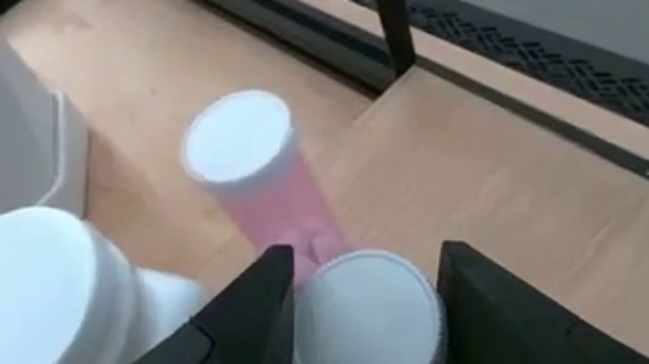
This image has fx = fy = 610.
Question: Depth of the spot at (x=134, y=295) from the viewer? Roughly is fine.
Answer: 11 cm.

